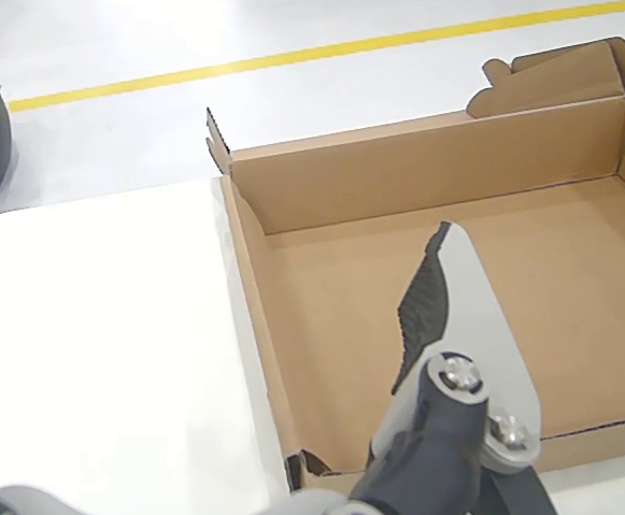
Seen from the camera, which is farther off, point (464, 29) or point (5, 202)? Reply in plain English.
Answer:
Point (464, 29) is further.
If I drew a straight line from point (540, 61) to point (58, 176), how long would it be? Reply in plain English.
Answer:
Roughly 1.42 m.
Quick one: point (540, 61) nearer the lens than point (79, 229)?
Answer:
no
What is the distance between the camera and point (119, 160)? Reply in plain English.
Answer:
It's 1.59 m away.
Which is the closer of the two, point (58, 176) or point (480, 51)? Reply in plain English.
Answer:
That would be point (58, 176).
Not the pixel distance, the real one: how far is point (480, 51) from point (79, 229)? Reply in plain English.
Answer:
1.93 m or so.
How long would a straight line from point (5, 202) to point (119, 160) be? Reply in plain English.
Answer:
Somewhere around 0.39 m.
